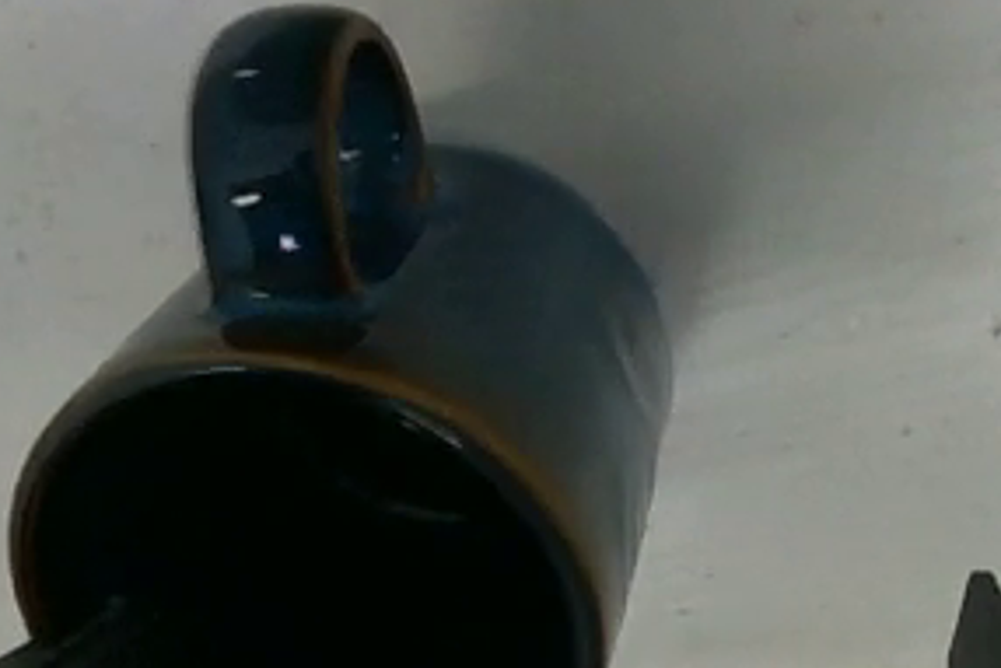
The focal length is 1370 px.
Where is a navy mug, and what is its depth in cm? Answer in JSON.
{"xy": [372, 445], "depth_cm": 18.8}
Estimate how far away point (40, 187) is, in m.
0.207
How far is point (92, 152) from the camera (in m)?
0.203
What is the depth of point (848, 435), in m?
0.211
